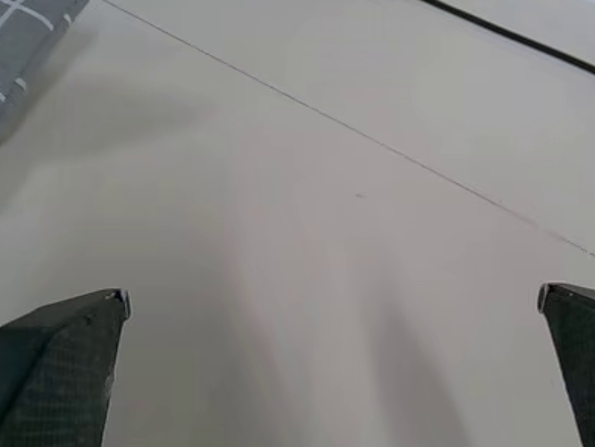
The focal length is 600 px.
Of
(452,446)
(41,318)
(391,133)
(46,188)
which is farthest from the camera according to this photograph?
(391,133)

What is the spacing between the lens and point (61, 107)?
235 mm

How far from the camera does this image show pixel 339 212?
0.681 ft

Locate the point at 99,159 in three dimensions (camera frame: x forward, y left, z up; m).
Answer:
(0.208, 0.067, 0.022)

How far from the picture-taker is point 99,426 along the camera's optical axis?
85 mm

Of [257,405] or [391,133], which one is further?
[391,133]

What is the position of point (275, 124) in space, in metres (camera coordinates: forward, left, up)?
(0.253, 0.009, 0.040)

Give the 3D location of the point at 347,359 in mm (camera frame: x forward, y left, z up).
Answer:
(155, -13, -36)

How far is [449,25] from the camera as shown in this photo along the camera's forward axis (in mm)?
406

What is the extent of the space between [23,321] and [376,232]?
0.459ft

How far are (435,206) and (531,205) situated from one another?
4.2cm

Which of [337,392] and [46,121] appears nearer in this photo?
[337,392]

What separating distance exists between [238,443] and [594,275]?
0.141 metres

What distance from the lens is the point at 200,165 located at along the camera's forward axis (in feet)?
0.711

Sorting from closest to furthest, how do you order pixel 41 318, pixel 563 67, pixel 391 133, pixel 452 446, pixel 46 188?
1. pixel 41 318
2. pixel 452 446
3. pixel 46 188
4. pixel 391 133
5. pixel 563 67

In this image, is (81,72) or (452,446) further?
(81,72)

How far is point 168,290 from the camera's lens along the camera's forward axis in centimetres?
16.2

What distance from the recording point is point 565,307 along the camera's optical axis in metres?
0.093

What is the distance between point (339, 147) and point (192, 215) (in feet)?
0.256

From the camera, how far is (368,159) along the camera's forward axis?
24.1 cm

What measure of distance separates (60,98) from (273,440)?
0.561 ft

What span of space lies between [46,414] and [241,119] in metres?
0.195

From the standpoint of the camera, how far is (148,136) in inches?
8.93
